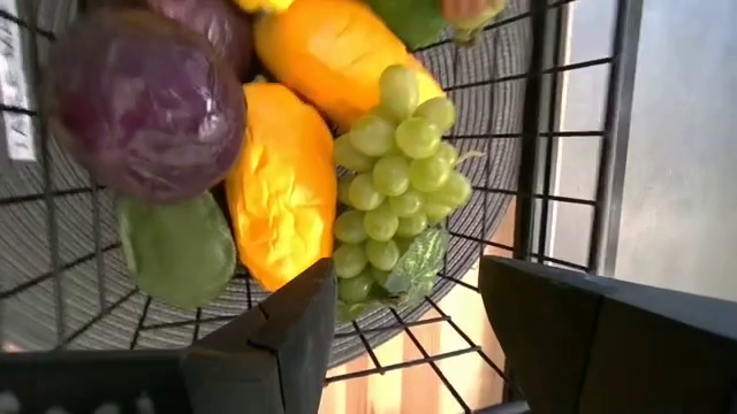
What depth does the camera see the purple plum @ (145, 104) at? Answer in a sentence.

That's 11.4 cm.

Please determine whether the point at (89, 160) is closer to the camera than the point at (396, 18).

yes

Is the separation between the point at (73, 112) and the camera under 20 cm?

yes

Please tell me the depth of the point at (521, 297) as seen from the camera. Answer in a sentence.

It's about 8.2 cm away.

Less than 7.4 cm between the lens and the point at (82, 21)?

no

Camera-to-point at (405, 219) range? Tell me briefly.

18.6 cm.

